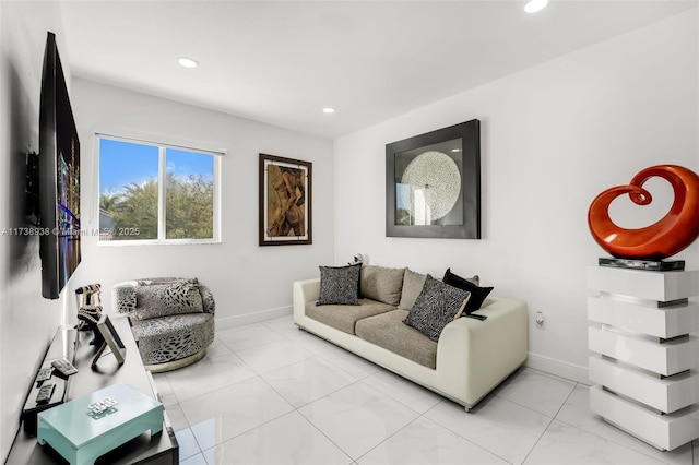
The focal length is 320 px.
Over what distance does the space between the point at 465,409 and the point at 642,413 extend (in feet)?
3.10

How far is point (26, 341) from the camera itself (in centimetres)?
118

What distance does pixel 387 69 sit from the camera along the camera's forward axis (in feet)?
9.02

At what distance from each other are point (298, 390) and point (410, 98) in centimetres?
297

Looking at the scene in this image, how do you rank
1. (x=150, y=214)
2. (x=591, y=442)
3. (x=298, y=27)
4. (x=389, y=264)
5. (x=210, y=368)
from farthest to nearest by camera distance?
(x=389, y=264), (x=150, y=214), (x=210, y=368), (x=298, y=27), (x=591, y=442)

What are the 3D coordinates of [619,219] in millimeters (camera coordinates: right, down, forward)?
(1935, -90, 2273)

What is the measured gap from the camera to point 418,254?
368 cm

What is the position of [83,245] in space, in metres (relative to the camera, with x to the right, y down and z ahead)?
(-2.49, 0.12, 2.97)

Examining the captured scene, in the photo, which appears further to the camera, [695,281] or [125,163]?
[125,163]

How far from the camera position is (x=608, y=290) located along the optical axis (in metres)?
1.91

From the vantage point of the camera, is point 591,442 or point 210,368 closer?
point 591,442

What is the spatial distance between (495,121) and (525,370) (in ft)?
7.35

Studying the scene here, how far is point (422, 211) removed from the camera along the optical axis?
11.7 feet

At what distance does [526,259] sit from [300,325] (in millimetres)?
2462

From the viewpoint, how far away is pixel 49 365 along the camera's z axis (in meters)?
1.39

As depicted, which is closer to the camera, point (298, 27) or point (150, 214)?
point (298, 27)

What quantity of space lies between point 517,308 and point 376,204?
7.02 feet

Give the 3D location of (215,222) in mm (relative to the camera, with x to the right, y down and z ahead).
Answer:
(-1596, -124, 3787)

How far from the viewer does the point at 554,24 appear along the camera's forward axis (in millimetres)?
2158

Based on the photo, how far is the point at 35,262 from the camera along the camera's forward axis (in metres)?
1.30

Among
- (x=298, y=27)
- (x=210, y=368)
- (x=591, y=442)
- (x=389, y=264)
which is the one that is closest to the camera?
(x=591, y=442)

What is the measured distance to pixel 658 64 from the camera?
84.7 inches

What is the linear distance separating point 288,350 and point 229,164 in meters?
2.27
